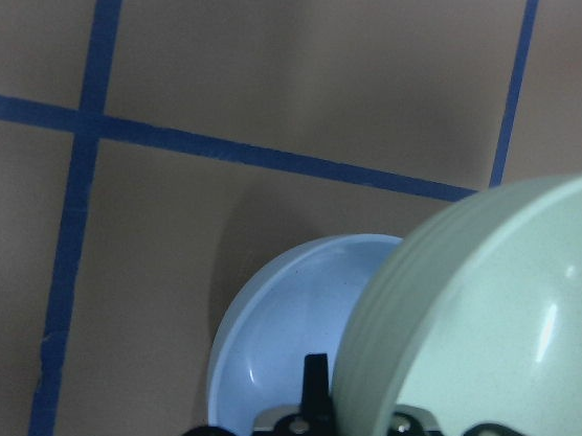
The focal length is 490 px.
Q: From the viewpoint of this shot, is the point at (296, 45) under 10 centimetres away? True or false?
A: false
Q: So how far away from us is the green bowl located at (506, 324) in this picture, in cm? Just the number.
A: 17.8
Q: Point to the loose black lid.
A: not in view
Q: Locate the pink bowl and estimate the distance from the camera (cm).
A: no pink bowl in view
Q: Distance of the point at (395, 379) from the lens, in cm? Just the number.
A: 10.7
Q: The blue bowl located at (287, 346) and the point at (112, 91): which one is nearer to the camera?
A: point at (112, 91)
